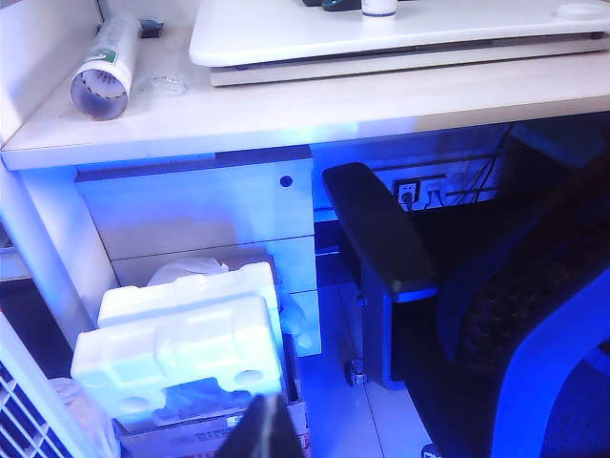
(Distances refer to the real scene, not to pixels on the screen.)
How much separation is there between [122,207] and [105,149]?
257 mm

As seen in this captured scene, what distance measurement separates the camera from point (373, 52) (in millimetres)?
706

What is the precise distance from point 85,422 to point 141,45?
0.732m

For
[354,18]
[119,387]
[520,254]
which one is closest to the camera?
[520,254]

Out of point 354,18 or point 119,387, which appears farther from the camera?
point 354,18

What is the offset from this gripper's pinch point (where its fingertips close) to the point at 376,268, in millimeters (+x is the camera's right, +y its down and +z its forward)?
(80, 6, 395)

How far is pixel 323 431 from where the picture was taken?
40.49 inches

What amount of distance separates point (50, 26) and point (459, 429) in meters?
0.842

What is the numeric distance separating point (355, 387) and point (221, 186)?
2.122ft

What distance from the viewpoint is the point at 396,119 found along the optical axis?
1.907 feet

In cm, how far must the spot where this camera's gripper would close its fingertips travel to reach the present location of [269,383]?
60.7

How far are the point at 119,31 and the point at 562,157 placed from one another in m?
1.009

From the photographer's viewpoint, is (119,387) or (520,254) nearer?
(520,254)

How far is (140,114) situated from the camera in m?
0.618

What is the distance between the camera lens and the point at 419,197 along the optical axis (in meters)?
1.542

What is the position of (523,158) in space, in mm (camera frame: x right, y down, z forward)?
(641, -217, 1324)

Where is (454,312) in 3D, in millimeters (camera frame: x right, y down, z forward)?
(164, 95, 504)

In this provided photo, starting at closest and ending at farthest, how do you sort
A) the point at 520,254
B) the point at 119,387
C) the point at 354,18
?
the point at 520,254 < the point at 119,387 < the point at 354,18

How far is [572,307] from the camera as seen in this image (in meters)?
0.332

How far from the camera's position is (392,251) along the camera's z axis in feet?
1.671

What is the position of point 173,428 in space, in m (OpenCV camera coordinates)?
(-0.223, 0.318, 0.696)

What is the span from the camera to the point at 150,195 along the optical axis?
77.9 cm

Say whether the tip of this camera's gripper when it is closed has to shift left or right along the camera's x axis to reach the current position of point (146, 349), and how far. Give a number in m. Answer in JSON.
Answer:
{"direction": "left", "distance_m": 0.212}

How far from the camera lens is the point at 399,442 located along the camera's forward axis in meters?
1.007

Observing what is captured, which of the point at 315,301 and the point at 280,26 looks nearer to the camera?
the point at 280,26

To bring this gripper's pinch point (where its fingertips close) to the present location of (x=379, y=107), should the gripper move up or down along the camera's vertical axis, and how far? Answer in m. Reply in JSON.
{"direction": "up", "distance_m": 0.210}

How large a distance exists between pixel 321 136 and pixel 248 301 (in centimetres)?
25.8
